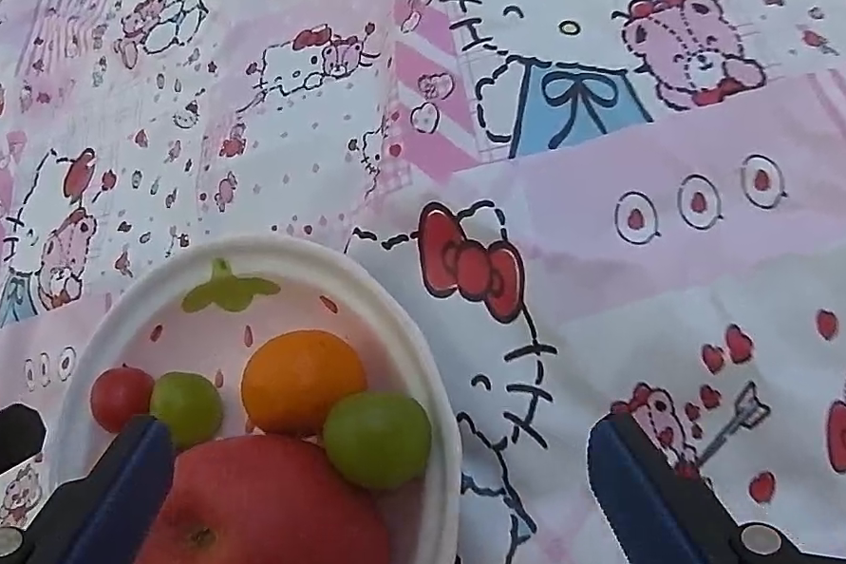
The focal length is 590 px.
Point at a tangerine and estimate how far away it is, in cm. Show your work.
Pixel: (295, 375)
Endpoints: (253, 422), (343, 339)
Span in the image = √((343 − 253)² + (422 − 339)²) = 122 px
True span ≈ 4.2 cm
Distance from the camera = focal length × true span / span in the image = 590 × 4.2 / 122 = 20.3 cm
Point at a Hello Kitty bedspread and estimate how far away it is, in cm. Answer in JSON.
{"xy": [706, 36], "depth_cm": 18.0}
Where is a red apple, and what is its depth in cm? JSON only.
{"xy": [263, 559], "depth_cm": 14.3}
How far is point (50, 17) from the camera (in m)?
0.424
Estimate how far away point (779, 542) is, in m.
0.064
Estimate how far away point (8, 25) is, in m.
0.412
